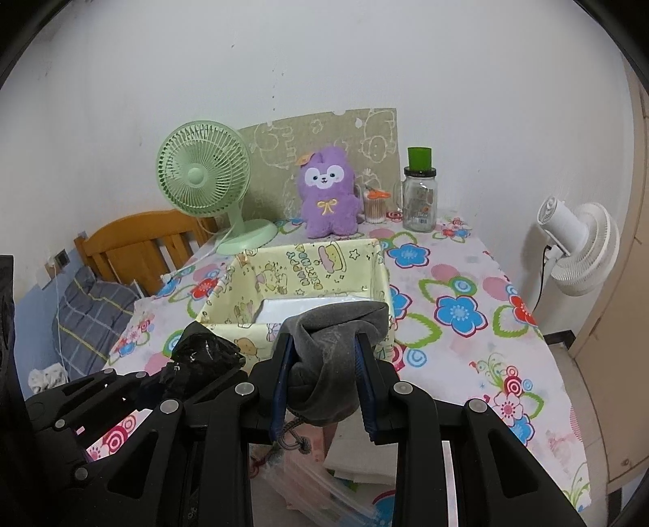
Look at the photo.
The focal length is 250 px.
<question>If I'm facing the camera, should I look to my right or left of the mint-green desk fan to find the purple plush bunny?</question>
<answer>left</answer>
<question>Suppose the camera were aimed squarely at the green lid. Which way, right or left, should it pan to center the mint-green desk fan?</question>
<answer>left</answer>
